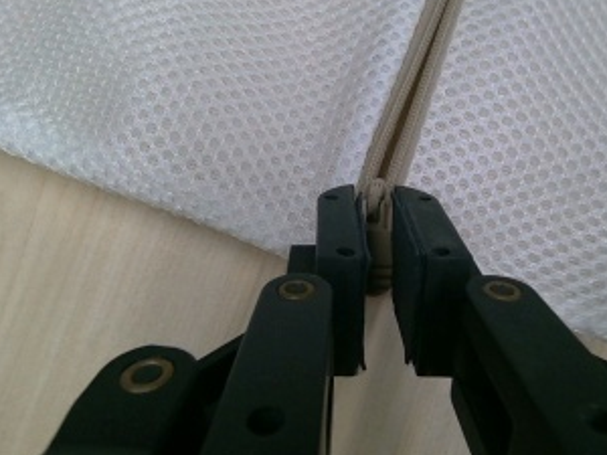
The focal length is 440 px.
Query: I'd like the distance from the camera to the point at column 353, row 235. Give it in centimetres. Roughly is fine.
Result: about 8 centimetres
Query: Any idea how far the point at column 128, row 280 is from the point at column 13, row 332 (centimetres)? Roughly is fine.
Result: about 3 centimetres
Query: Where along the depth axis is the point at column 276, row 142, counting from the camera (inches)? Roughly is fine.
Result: about 5 inches
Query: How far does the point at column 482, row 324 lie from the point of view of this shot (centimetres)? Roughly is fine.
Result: about 6 centimetres
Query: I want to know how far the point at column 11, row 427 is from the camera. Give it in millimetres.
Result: about 122 millimetres
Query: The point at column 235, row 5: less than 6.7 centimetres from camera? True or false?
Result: false
